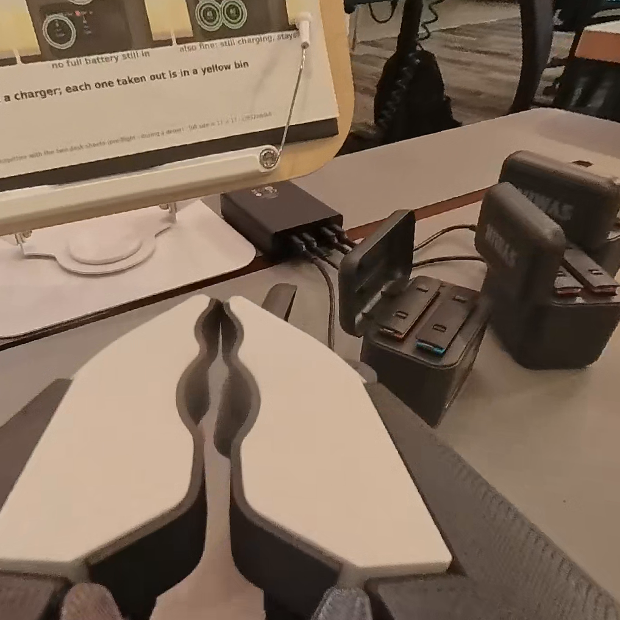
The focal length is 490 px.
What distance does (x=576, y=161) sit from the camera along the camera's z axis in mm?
615

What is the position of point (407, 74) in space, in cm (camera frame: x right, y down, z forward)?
(34.6, -91.1, 208.1)

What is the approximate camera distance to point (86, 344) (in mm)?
312

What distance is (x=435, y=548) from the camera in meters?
0.068

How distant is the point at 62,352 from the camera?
0.996 ft

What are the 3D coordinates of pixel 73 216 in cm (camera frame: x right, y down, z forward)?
(-13.8, -5.4, 26.6)

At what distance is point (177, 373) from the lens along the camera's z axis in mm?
92

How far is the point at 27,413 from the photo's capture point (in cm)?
7.7

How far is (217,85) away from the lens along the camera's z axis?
29.6 cm

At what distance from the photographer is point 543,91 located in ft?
12.084

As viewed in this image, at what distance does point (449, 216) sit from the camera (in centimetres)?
49.1

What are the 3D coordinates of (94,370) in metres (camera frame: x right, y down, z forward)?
(-0.043, 0.012, 0.090)
